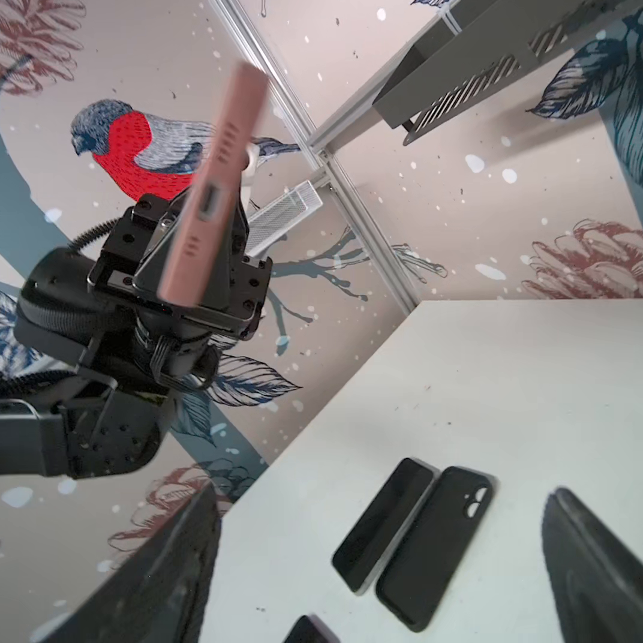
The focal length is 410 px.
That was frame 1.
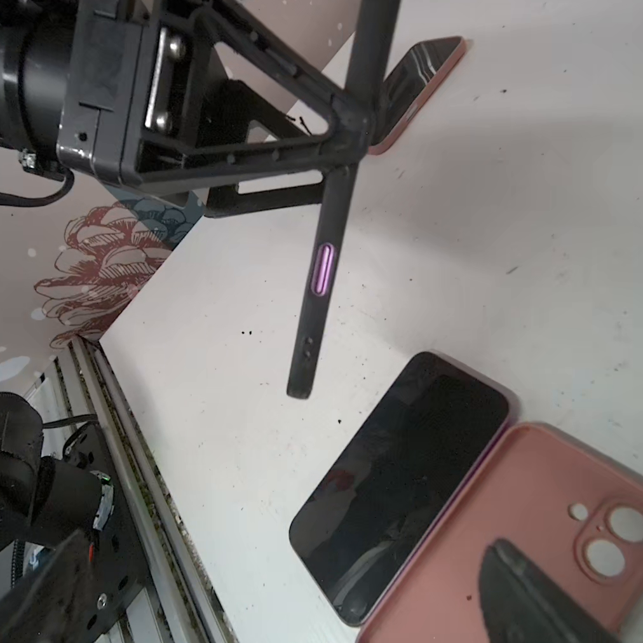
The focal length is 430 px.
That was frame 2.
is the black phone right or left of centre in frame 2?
Right.
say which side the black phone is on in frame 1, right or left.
Right.
